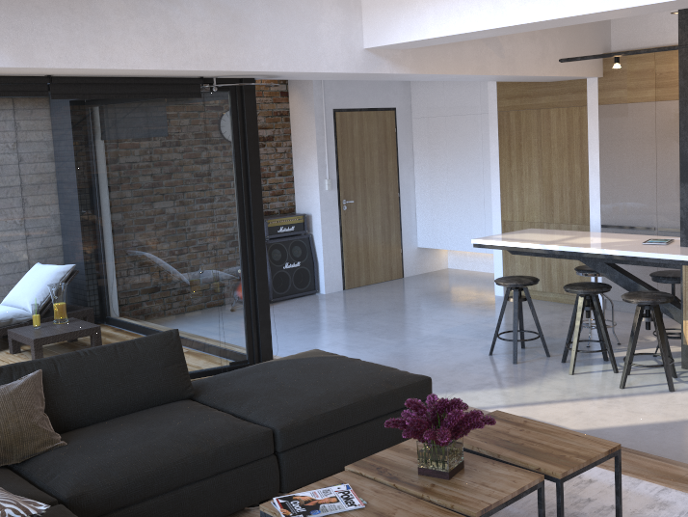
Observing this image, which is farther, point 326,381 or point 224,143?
point 224,143

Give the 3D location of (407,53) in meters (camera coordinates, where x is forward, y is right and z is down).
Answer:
(6.24, 0.46, -1.51)

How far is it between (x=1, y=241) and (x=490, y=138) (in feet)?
17.3

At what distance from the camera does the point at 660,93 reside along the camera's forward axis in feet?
24.5

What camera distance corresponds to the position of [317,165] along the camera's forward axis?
384 inches

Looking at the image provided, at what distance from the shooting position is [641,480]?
12.6 feet

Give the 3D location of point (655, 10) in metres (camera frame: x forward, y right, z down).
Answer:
(4.52, 1.70, -1.35)

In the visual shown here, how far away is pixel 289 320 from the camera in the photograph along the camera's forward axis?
866 centimetres

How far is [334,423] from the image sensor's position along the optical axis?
408cm

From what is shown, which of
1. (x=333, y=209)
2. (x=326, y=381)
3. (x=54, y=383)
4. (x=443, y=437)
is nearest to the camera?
(x=443, y=437)

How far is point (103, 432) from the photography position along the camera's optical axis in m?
3.87

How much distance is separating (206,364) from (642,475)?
3.22 m

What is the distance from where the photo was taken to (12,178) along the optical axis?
5.48 meters

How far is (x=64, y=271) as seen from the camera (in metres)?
5.67

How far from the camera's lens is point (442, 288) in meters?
9.87

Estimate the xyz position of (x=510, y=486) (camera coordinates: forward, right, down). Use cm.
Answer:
(305, 59, 81)

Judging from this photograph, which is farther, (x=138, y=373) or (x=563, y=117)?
(x=563, y=117)

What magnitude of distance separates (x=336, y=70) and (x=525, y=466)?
11.1 ft

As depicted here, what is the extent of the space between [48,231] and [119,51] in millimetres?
1408

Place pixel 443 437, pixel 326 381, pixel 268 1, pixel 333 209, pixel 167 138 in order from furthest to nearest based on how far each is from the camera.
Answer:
pixel 333 209, pixel 167 138, pixel 268 1, pixel 326 381, pixel 443 437

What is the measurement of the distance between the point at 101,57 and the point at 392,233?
620 cm

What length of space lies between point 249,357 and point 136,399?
82.1 inches
